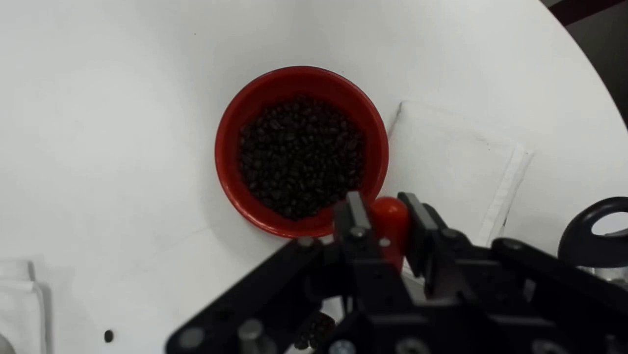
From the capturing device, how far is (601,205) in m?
0.296

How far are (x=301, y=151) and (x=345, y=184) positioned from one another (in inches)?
2.20

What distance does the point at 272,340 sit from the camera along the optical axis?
0.094 m

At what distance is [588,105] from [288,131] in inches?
12.90

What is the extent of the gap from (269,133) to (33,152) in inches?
10.22

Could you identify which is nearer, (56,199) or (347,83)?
(347,83)

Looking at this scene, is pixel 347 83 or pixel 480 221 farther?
pixel 480 221

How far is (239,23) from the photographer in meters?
0.393

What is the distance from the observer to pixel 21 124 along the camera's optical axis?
390mm

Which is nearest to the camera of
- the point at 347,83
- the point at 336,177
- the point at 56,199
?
the point at 347,83

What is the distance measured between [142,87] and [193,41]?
0.244ft

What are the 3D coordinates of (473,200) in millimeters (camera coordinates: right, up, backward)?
(167, -24, -377)

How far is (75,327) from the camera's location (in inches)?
15.17

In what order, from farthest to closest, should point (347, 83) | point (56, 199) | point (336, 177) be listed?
point (56, 199), point (336, 177), point (347, 83)

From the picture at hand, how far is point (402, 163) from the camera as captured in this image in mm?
377

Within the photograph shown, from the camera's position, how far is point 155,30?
0.392 metres

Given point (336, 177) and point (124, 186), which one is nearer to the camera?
point (336, 177)

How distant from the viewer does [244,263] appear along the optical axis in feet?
1.271

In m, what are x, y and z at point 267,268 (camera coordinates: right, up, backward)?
(-0.014, -0.027, -0.107)

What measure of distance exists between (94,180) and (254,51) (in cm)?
22.2

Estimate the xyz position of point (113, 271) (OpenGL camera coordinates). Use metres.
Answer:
(-0.215, -0.100, -0.386)

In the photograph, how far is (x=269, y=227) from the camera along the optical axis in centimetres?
33.2

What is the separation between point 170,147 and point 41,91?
0.502ft
